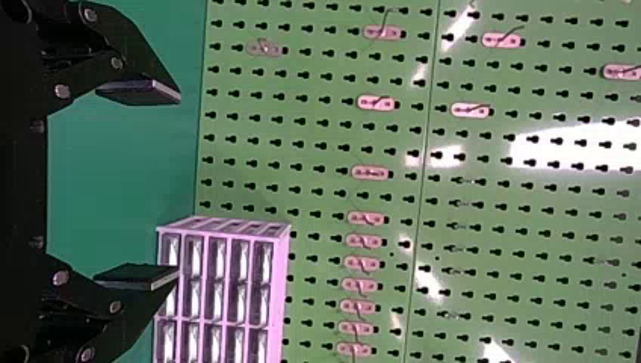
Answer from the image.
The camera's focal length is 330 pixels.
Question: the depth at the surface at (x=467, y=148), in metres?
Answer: 0.695m

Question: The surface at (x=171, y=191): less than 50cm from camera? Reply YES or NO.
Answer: NO

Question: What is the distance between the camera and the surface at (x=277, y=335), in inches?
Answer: 26.1in

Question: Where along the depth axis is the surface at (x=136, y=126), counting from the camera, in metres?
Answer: 0.500m

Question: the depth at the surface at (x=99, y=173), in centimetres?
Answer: 43.0cm

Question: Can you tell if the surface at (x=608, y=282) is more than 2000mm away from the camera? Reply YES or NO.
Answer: NO

